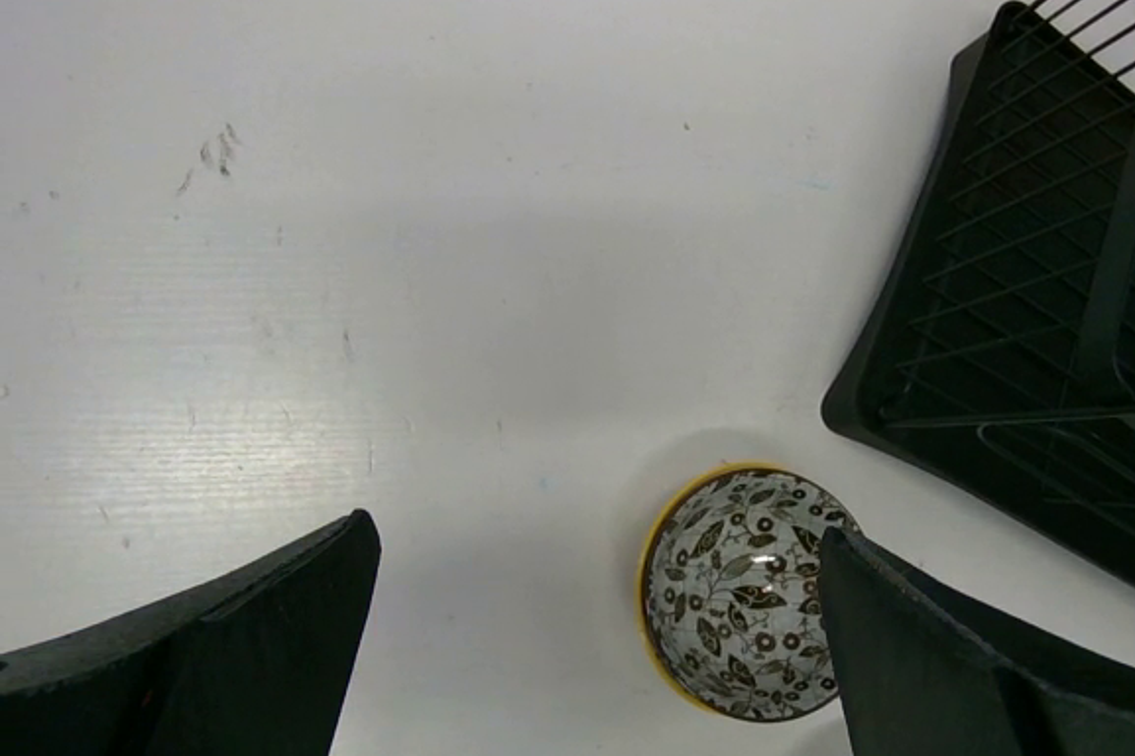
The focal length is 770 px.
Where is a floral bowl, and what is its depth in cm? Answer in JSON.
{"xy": [728, 575], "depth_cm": 40.7}
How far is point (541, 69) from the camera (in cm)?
41.7
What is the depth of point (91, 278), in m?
0.34
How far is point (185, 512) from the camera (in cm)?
34.7
